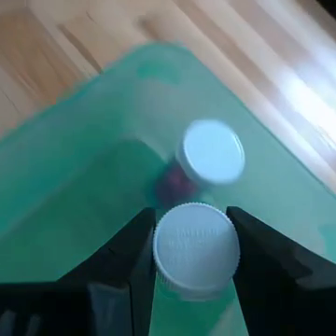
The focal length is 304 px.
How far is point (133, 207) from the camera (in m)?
0.163
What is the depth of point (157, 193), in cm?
16.7
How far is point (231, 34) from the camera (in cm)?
23.2
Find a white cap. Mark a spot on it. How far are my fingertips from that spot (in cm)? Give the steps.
Where the fingertips would meet: pixel (196, 220), depth ≈ 10.9 cm
White cap: pixel (197, 234), depth ≈ 8.9 cm
Ahead = object depth − fingertip depth = 8.9 − 10.9 = -2.0 cm
Right of the fingertips ≈ -0.2 cm
Down from the fingertips ≈ 0.1 cm
Total distance = √(ahead² + right² + down²) = √((-2.0)² + (-0.2)² + 0.1²) = 2.0 cm
